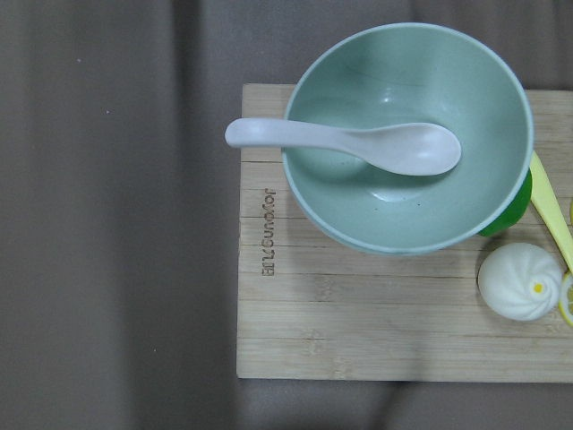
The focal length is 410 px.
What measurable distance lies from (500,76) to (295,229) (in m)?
0.175

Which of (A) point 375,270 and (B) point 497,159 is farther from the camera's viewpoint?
(A) point 375,270

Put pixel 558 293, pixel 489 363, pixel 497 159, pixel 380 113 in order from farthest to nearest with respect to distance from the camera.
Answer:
1. pixel 489 363
2. pixel 558 293
3. pixel 380 113
4. pixel 497 159

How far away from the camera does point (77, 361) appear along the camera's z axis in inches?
13.69

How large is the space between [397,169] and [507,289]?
0.132 meters

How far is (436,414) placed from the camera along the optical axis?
0.345m

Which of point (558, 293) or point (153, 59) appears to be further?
point (153, 59)

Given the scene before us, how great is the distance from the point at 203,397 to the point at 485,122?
298mm

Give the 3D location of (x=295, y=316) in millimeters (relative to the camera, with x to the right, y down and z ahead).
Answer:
(6, 82, 331)

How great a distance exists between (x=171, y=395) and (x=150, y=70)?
0.898 ft

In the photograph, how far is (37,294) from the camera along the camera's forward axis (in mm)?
348

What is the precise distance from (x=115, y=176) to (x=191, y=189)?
2.56 inches

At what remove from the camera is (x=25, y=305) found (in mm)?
349

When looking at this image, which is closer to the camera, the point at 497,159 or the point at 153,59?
the point at 497,159

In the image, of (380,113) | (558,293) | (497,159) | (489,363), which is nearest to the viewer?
(497,159)

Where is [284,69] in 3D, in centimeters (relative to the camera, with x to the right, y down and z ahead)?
(-0.3, -12.1, 34.7)

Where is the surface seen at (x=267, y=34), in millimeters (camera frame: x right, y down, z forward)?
(-17, -150, 347)

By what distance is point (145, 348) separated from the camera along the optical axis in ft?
1.141

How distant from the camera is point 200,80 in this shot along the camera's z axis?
0.347 m

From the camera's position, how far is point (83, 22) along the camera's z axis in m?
0.348

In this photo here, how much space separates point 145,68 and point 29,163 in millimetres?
126

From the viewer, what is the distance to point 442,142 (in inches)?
10.33

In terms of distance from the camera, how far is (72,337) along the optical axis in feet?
1.142
